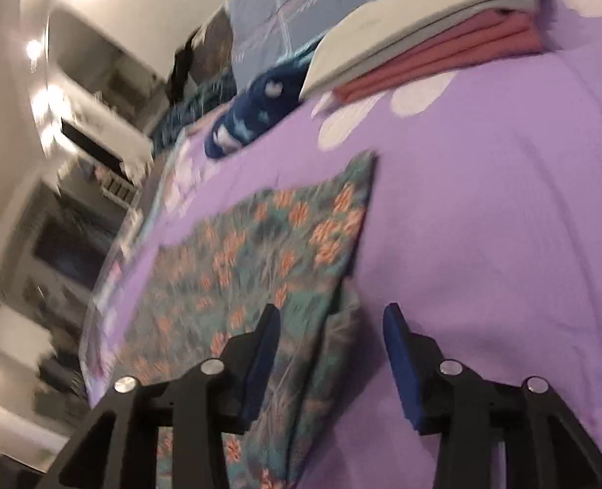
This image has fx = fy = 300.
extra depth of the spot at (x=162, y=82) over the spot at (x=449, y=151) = 324.4 cm
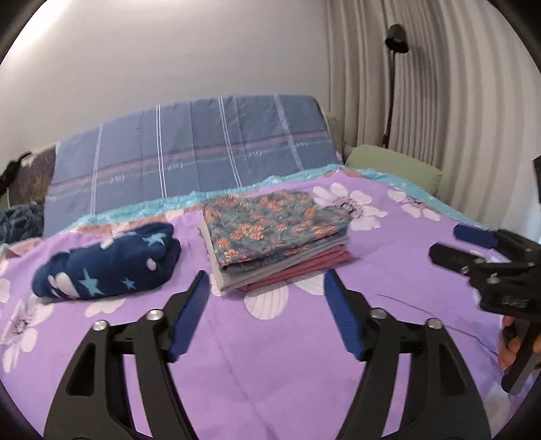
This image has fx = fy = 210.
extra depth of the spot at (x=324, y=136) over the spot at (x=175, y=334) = 98.3 cm
